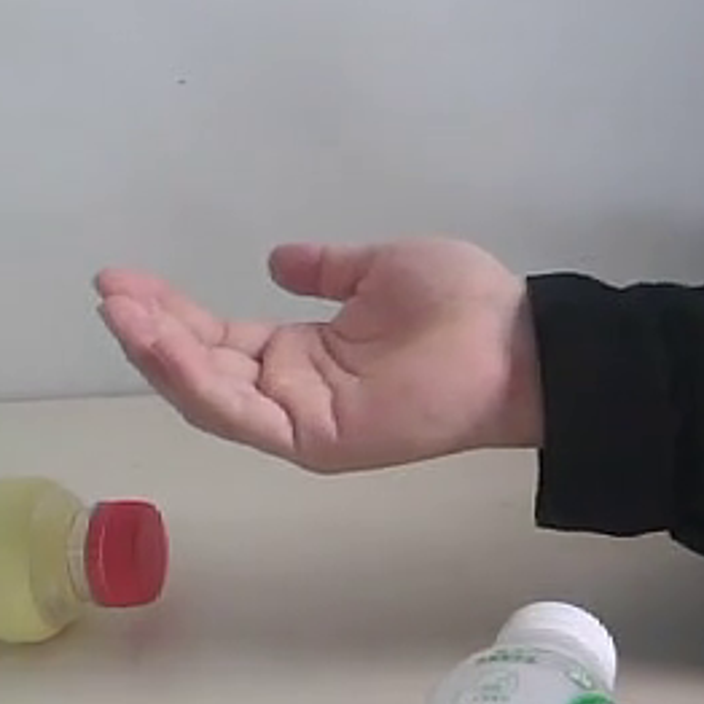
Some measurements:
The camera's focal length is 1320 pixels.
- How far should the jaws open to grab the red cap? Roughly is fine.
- Approximately 0.03 m.
